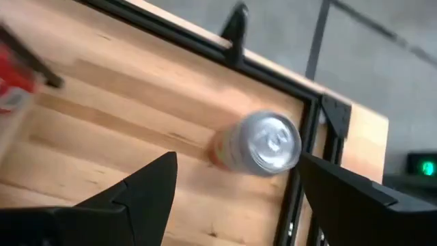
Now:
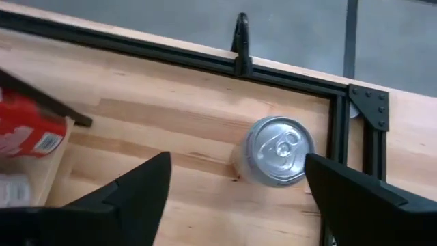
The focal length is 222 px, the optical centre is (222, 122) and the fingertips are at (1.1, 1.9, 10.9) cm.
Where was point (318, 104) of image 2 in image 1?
[294, 105]
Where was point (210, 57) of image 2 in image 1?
[204, 40]
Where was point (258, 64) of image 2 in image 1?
[248, 57]
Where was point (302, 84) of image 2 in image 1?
[284, 84]
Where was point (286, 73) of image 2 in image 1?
[272, 71]
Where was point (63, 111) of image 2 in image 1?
[37, 66]
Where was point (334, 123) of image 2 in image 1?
[305, 124]
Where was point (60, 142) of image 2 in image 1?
[25, 100]
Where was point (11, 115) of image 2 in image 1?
out of view
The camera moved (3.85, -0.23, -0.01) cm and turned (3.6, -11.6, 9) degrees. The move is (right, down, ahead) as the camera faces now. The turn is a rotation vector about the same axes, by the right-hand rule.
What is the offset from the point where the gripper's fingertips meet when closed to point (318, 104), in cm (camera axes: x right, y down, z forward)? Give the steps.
In image 1: (294, 105)
Lens distortion: small
Corrected for the turn = (294, 105) rotated by (-3.6, 11.6, -9) degrees = (344, 102)
Shift in x = 344 - 318 = 26 px
Pixels from centre = 344 - 222 = 122 px
Depth = (focal length * move right - pixels from centre * move ahead) / shift = (222 * 3.85 - 122 * (-0.01)) / 26 = (854.7 - (-1.22)) / 26 = 855.92 / 26 = 32.9 cm
Right of the camera ~ 14.3 cm
Down from the camera ~ -2.8 cm
From the fingertips = (right, down, depth) - fingertips = (14.3, -2.8, 32.9) - (1.1, 1.9, 10.9) = (13.2, -4.7, 22.0) cm
Is that point where the fingertips would close? no
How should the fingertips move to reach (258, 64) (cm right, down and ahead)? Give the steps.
In image 1: (248, 57)
Lens distortion: small
Corrected for the turn = (248, 57) rotated by (-3.6, 11.6, -9) degrees = (284, 63)
Shift in x = 284 - 258 = 26 px
Pixels from centre = 284 - 222 = 62 px
Depth = (focal length * move right - pixels from centre * move ahead) / shift = (222 * 3.85 - 62 * (-0.01)) / 26 = (854.7 - (-0.62)) / 26 = 855.32 / 26 = 32.9 cm
Right of the camera = (x - centre x) * depth / focal length = (258 - 222) * 32.9 / 222 = 5.3 cm
Down from the camera = (y - centre y) * depth / focal length = (64 - 122) * 32.9 / 222 = -8.6 cm
From the fingertips = (right, down, depth) - fingertips = (5.3, -8.6, 32.9) - (1.1, 1.9, 10.9) = (4.2, -10.5, 22.0) cm
Is that point where the fingertips would close? no
